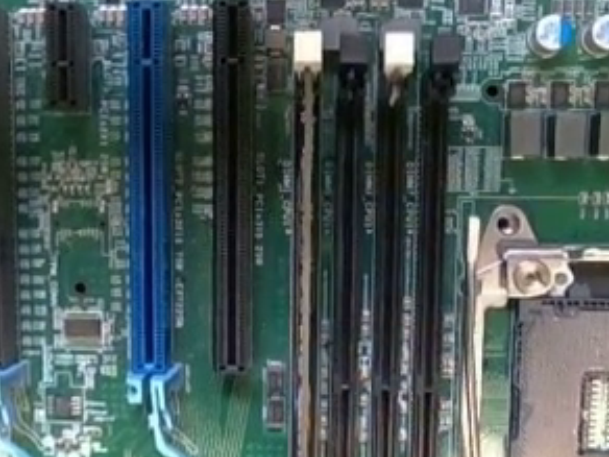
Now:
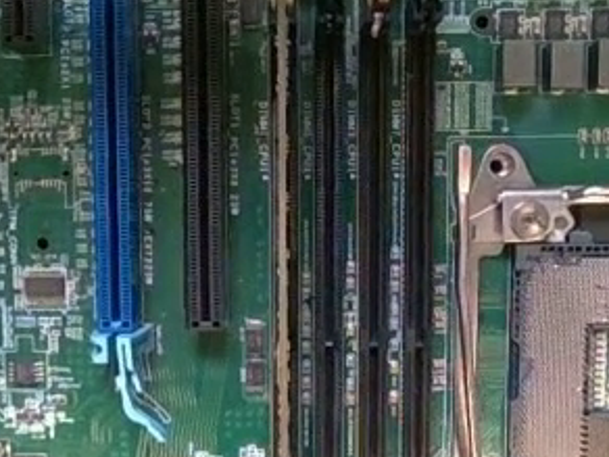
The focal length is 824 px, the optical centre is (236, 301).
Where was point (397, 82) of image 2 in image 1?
[412, 145]
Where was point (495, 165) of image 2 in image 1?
[502, 224]
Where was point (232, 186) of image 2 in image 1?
[257, 239]
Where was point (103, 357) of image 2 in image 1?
[137, 398]
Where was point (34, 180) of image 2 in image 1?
[73, 230]
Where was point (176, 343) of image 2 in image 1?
[203, 382]
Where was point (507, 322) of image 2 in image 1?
[509, 368]
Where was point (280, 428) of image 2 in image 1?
out of view
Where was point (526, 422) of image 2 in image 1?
out of view
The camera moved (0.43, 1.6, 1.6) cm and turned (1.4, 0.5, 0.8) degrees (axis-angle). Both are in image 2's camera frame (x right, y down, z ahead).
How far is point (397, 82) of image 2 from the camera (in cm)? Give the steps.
Same point in image 1: (412, 145)
Lens distortion: small
Corrected for the turn = (412, 145) rotated by (-1.4, -0.5, -0.8) degrees = (402, 164)
Disparity in y = 164 - 82 = 82 px
Pixels from centre = 164 - 301 = -137 px
Depth = (focal length · move down - pixels from centre · move ahead) / disparity = (824 · 1.6 - (-137) · 1.6) / 82 = (1318.4 - (-219.2)) / 82 = 1537.6 / 82 = 18.8 cm
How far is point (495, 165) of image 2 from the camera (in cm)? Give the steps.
Same point in image 1: (502, 224)
Lens distortion: small
Corrected for the turn = (502, 224) rotated by (-1.4, -0.5, -0.8) degrees = (493, 241)
Disparity in y = 241 - 165 = 76 px
Pixels from centre = 241 - 301 = -60 px
Depth = (focal length · move down - pixels from centre · move ahead) / disparity = (824 · 1.6 - (-60) · 1.6) / 76 = (1318.4 - (-96)) / 76 = 1414.4 / 76 = 18.6 cm
